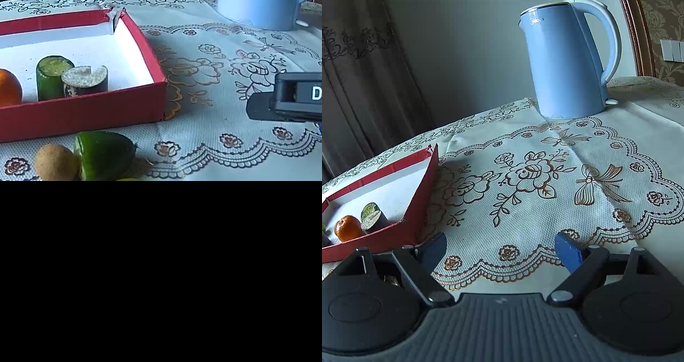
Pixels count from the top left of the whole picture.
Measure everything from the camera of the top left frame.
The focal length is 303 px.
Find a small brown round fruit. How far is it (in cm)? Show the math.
Position in the image: (56, 164)
Edge pixels: (37, 150), (74, 179)
Size in pixels = √((74 - 37)² + (179 - 150)²) = 47 px
Actual size ≈ 2.8 cm
Depth = focal length × actual size / size in pixels = 303 × 2.8 / 47 = 18.1 cm
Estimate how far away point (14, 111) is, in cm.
19.1
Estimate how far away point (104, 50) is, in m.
0.33
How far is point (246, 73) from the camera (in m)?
0.30
